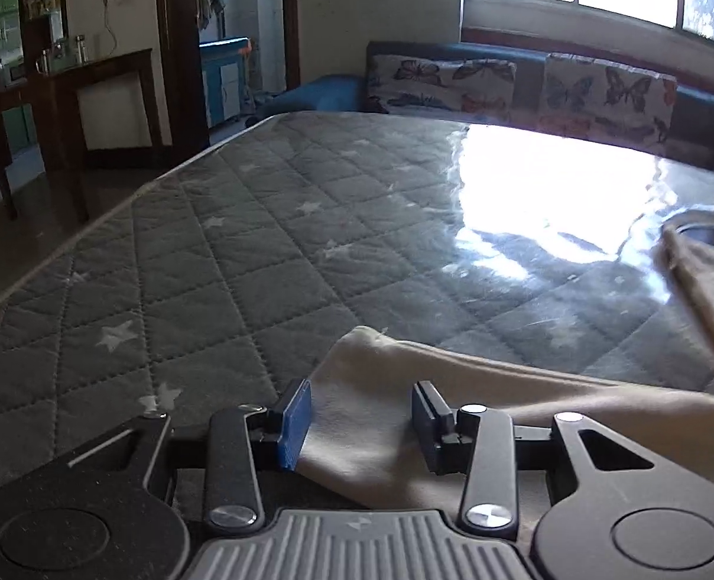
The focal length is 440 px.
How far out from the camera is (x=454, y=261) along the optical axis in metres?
0.270

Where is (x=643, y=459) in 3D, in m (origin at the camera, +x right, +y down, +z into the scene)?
(0.055, 0.033, 0.067)

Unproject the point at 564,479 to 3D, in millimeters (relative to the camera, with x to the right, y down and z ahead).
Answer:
(40, 36, 72)

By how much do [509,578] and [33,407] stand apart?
217 millimetres

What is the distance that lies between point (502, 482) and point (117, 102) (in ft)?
9.748

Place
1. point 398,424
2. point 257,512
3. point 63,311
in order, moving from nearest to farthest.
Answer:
1. point 257,512
2. point 398,424
3. point 63,311

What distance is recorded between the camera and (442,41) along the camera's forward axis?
5.733 ft

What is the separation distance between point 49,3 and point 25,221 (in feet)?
5.679

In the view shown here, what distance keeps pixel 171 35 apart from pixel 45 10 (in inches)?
55.93

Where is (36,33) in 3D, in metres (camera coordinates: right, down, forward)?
(-2.417, -1.912, 2.212)

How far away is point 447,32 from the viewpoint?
1.722m

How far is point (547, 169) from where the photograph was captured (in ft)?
1.380

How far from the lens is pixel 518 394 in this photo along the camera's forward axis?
0.159 metres

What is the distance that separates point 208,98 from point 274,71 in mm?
867

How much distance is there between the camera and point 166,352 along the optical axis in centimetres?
20.4

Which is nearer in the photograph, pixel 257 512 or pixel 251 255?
pixel 257 512

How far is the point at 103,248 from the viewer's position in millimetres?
296

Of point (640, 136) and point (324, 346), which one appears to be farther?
point (640, 136)

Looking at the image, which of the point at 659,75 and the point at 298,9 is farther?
the point at 298,9

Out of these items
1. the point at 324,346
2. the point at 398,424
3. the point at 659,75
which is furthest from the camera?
the point at 659,75

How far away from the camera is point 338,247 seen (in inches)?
11.23

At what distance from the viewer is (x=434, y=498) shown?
0.434ft

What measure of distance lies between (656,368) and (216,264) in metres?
0.264
